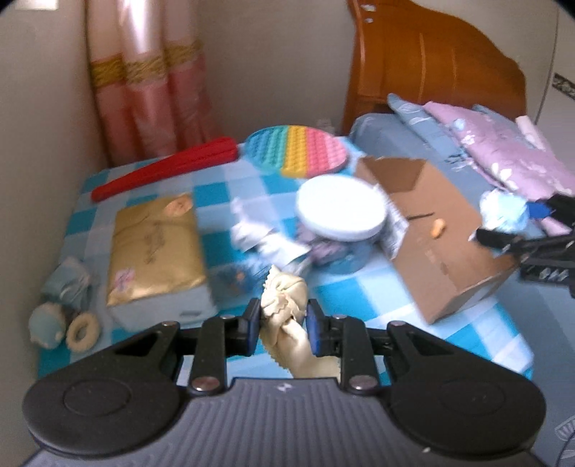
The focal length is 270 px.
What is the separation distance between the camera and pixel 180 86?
0.535 meters

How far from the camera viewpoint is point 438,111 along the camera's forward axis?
34.28 inches

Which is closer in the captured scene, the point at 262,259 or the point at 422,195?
the point at 262,259

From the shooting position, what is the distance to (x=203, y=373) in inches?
2.52

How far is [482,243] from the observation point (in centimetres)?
18.7

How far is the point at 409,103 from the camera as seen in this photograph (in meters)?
1.001

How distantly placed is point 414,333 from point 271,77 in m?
1.242

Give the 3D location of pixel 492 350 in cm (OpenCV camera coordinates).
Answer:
(25.2, 13.3, 23.2)

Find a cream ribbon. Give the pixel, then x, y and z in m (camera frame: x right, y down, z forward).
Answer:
(287, 308), at (0.002, 0.037, 0.145)

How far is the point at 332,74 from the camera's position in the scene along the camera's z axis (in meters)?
1.101

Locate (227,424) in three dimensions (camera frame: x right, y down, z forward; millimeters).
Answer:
(-12, 39, 46)

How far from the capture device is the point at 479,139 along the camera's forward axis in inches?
29.49

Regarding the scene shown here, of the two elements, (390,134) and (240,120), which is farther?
(240,120)

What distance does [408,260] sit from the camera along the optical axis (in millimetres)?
281

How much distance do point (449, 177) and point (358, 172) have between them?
608 millimetres

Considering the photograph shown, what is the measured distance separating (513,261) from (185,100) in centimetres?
73.1

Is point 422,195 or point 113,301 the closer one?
point 113,301

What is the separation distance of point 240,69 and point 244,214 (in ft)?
3.261
